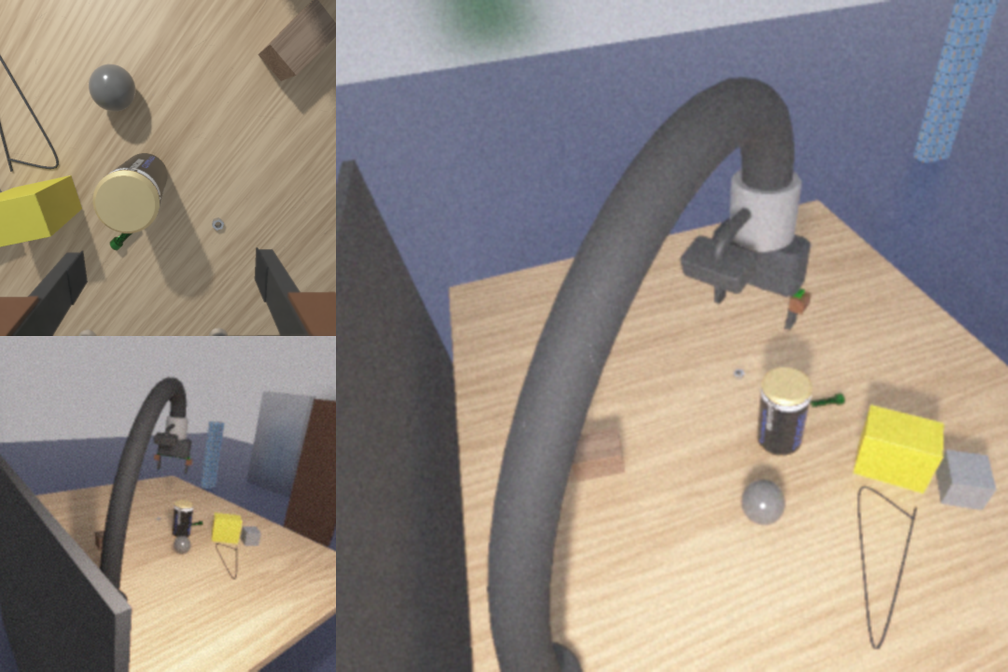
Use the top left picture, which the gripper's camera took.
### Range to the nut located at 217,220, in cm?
34.3

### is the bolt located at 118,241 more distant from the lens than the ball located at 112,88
yes

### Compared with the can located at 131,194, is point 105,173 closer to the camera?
no

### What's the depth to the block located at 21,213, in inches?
10.8

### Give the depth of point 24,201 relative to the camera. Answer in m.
0.271

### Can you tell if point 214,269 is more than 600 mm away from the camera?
no

